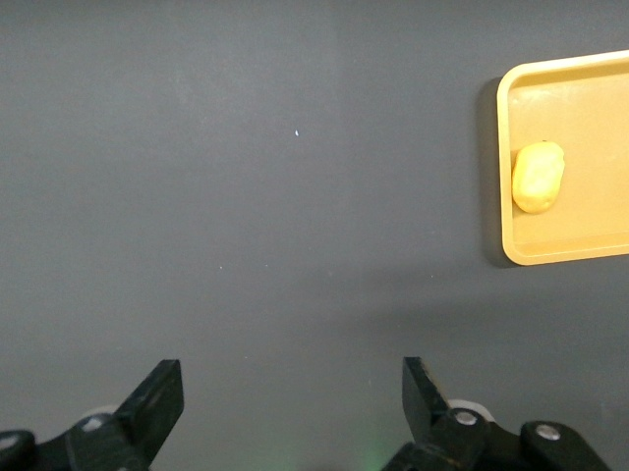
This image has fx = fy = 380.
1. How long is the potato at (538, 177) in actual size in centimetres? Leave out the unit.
9.2
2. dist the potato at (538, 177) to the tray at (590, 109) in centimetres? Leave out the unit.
13.4
